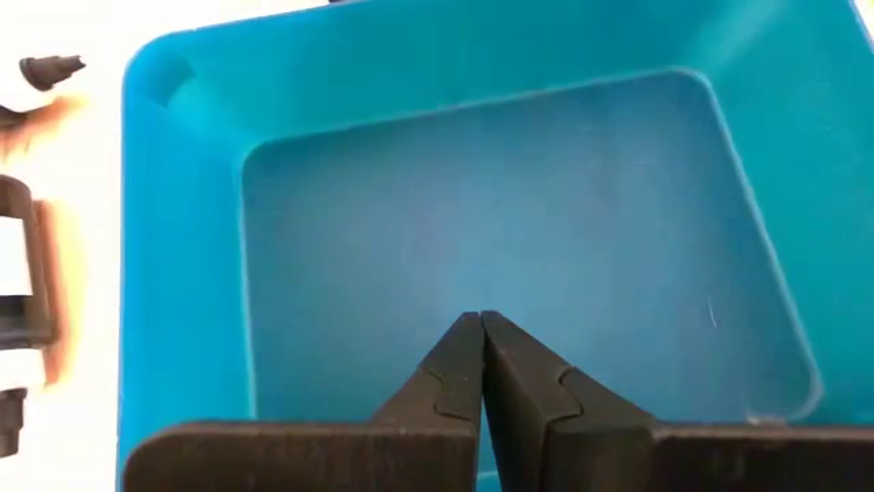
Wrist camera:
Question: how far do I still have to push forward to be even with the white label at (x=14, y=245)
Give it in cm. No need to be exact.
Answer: 8 cm.

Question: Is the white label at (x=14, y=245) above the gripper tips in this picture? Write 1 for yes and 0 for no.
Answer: 1.

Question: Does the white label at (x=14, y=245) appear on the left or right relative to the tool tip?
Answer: Left.

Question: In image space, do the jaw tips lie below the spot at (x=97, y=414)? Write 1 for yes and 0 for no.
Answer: 0.

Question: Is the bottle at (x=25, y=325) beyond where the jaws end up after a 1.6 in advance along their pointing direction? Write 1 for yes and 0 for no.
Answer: 1

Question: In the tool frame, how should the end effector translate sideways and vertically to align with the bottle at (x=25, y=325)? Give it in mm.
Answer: Left by 183 mm, down by 36 mm.

